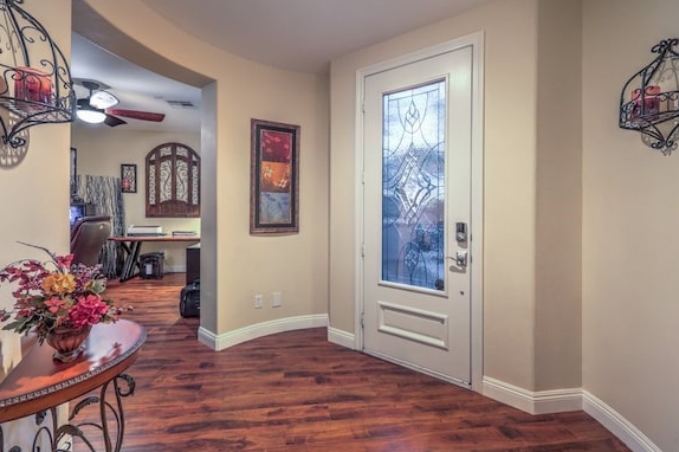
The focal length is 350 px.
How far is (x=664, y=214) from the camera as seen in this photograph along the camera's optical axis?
5.33 feet

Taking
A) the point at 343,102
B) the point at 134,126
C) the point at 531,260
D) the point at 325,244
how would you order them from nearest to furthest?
the point at 531,260 → the point at 343,102 → the point at 325,244 → the point at 134,126

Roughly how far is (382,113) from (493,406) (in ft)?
7.12

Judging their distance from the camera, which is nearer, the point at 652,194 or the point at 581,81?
the point at 652,194

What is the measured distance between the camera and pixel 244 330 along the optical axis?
129 inches

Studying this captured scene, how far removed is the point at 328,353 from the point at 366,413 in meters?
0.93

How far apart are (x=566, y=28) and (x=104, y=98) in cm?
417

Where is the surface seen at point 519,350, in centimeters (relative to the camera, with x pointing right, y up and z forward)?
(109, -75, 217)

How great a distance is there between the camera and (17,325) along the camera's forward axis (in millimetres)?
1019

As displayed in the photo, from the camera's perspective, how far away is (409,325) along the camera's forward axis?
2.71 meters

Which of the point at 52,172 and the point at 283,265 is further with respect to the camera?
the point at 283,265

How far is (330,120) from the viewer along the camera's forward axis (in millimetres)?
3190

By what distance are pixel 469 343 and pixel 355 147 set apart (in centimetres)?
171

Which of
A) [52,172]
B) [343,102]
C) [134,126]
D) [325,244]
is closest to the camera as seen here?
[52,172]

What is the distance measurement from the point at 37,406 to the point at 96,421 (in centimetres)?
138

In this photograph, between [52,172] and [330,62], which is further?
[330,62]

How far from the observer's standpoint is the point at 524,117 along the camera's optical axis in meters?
2.12

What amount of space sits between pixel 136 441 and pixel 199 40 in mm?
2770

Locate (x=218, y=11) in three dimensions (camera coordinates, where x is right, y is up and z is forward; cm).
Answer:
(-82, 145, 236)

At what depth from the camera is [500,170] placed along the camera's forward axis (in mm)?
2217

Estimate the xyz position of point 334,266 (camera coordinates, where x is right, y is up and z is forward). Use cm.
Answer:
(-5, -37, 320)

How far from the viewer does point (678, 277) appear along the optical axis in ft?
5.12

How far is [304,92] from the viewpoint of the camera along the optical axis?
139 inches
